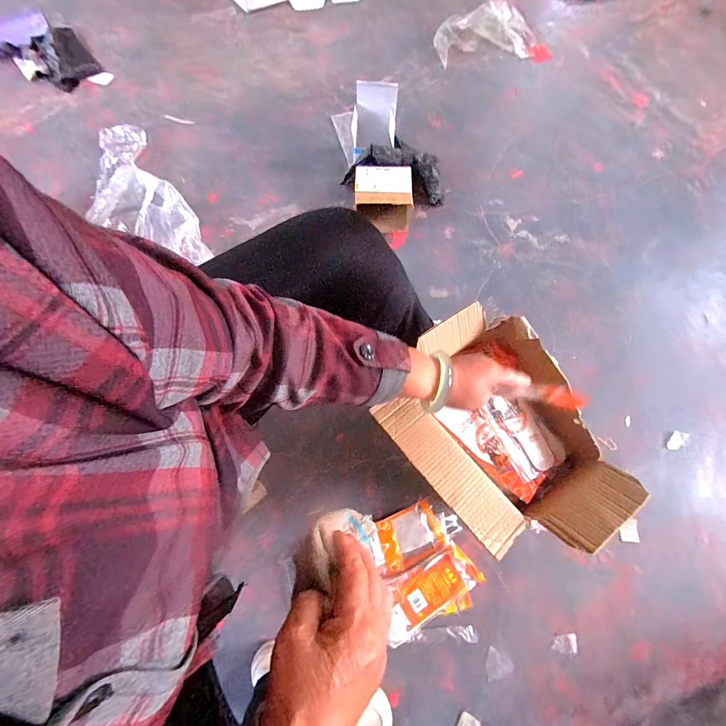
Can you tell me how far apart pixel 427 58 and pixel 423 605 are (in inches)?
52.63

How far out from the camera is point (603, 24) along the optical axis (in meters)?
1.116

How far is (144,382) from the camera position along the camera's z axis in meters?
0.172

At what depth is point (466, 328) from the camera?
581 millimetres

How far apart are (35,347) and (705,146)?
1432 millimetres

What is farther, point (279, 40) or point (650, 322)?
point (279, 40)

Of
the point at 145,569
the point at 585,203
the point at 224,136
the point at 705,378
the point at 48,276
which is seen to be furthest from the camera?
the point at 224,136

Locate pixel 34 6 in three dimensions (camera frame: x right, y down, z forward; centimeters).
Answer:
(-111.8, -121.4, 122.7)

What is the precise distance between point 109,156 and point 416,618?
1.351 metres

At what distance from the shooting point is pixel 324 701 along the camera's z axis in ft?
0.686

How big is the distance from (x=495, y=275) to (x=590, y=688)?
816 mm

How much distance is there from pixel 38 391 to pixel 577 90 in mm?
1349

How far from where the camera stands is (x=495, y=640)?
0.651 m

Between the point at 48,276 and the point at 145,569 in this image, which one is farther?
the point at 145,569

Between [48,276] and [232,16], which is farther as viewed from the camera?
[232,16]

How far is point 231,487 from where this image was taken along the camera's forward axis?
0.373 m

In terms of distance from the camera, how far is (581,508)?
514 mm

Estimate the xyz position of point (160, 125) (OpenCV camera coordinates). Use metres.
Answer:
(-0.589, -0.693, 1.050)

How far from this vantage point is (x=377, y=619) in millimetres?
251

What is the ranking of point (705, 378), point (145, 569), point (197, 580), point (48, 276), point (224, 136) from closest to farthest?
point (48, 276), point (145, 569), point (197, 580), point (705, 378), point (224, 136)

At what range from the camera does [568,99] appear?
0.978 metres

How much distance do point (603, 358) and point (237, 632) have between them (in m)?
0.905

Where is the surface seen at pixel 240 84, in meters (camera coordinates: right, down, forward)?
(-0.372, -0.843, 1.091)
